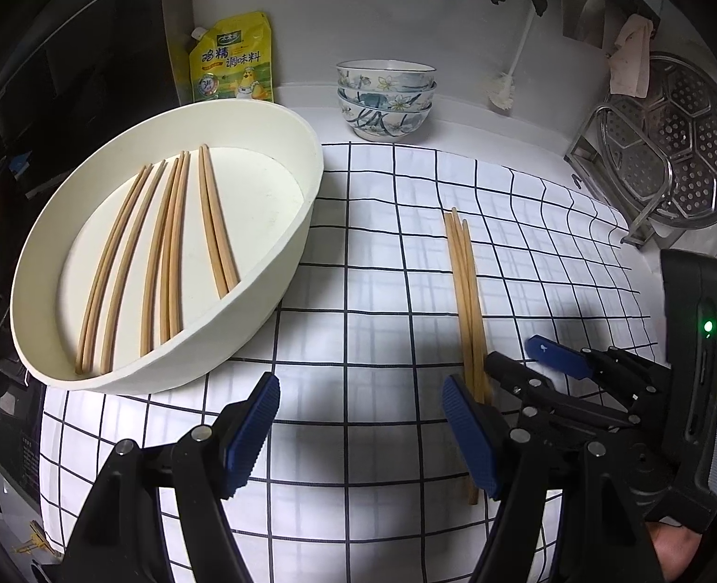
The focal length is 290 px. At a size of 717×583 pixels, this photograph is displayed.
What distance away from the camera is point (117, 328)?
0.150 meters

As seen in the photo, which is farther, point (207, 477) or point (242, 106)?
point (242, 106)

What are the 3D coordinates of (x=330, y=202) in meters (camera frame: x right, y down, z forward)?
(-0.026, -0.083, 0.257)

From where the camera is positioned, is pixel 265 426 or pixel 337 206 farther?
pixel 337 206

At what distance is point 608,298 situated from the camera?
0.782 ft

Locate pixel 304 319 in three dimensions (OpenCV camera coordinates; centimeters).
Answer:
(-3.7, 1.9, 19.6)

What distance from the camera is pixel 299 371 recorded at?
0.177 m

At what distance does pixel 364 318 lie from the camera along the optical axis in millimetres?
201

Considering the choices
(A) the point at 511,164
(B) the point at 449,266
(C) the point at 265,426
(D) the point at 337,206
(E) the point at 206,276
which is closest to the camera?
(C) the point at 265,426

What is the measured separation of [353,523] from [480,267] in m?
0.222

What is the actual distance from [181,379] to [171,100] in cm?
37.5

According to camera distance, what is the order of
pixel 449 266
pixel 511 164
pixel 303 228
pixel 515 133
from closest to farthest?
pixel 303 228, pixel 449 266, pixel 511 164, pixel 515 133

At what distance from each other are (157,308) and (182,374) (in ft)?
0.220

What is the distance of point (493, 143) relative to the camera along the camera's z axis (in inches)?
14.90

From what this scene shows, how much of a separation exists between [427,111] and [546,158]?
28.1 cm

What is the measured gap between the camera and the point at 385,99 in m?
0.255

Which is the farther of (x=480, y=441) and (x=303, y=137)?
(x=303, y=137)

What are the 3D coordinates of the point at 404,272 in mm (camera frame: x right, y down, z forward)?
(36, -15, 225)

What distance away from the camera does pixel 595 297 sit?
0.780 ft

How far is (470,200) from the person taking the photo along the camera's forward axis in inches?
11.11

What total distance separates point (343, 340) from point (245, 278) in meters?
0.092

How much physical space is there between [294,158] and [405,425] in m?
0.223

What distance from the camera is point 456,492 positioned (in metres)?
0.143
